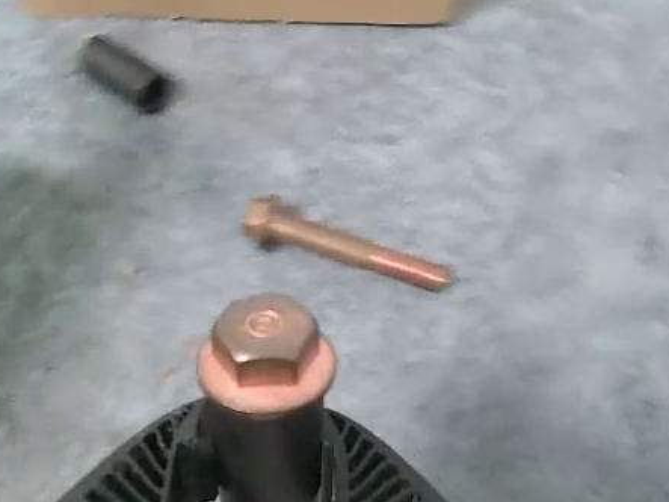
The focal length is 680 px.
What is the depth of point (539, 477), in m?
0.216
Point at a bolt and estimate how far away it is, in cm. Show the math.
Location: (271, 224)
Edges: (247, 211), (435, 290)
Apparent size = √((435 - 247)² + (290 - 211)²) = 204 px
True size ≈ 7.2 cm
Distance from the camera = focal length × true size / apparent size = 680 × 7.2 / 204 = 24.0 cm
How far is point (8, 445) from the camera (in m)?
0.230
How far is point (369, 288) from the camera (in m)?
0.243
